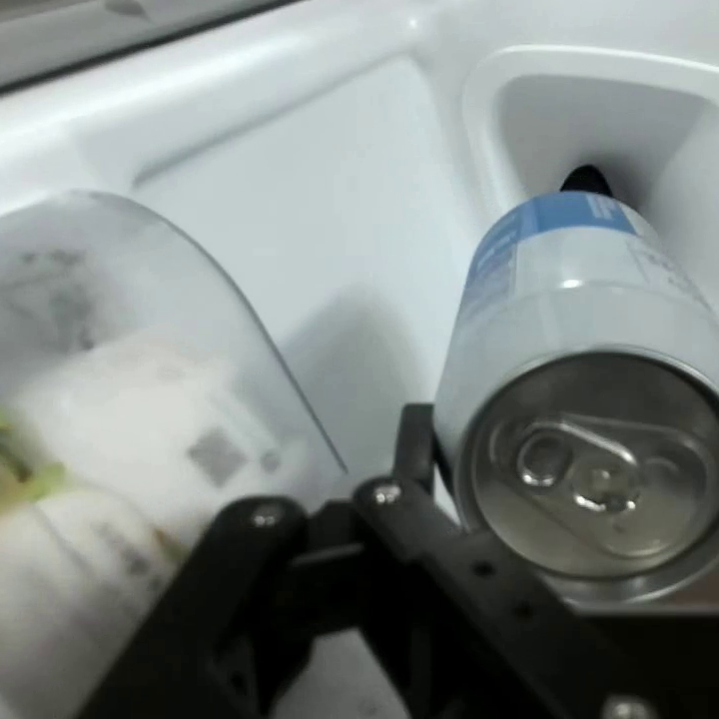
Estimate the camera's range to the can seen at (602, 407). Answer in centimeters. Approximately 14.3 cm.
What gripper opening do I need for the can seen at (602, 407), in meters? Approximately 0.065 m.
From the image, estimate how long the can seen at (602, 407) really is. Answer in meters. Approximately 0.094 m.
